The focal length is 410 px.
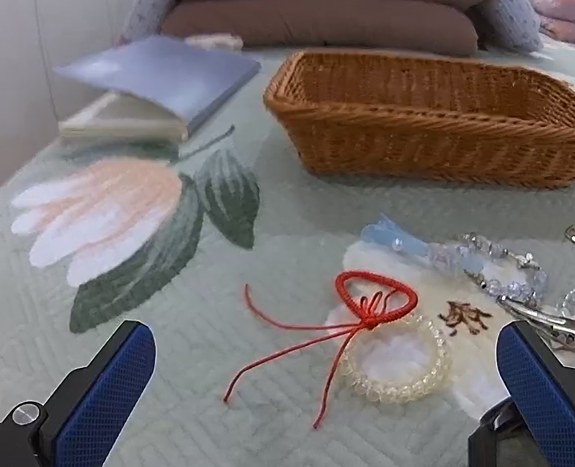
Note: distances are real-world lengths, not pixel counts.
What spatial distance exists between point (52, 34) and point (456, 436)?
1.524 metres

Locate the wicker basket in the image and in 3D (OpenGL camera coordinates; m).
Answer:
[438, 122], at (0.096, 0.071, -0.245)

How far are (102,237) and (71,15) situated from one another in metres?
1.396

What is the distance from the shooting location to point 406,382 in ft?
0.559

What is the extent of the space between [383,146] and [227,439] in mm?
213

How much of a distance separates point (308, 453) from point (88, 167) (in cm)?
32.0

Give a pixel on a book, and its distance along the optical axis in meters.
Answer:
(156,87), 0.401 meters

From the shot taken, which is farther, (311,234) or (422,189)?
(422,189)

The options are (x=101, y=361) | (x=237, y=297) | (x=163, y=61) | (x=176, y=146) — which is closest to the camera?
(x=101, y=361)

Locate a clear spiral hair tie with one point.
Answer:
[398, 366]

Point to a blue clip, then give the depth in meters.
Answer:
[392,239], 0.242 meters

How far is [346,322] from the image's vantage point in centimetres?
20.2

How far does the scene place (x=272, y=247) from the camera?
0.251m

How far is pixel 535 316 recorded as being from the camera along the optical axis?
0.626ft

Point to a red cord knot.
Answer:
(371, 302)

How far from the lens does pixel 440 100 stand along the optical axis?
0.393m

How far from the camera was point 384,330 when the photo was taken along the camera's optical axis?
0.195m

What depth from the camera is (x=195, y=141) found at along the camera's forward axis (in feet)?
1.250

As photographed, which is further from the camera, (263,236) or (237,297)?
(263,236)

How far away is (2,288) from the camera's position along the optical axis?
0.224 metres

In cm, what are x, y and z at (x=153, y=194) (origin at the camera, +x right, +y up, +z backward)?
(-10.4, 2.9, -30.6)

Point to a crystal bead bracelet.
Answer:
(504,265)

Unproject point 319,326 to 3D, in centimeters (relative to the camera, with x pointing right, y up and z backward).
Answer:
(1.5, -4.6, -20.0)
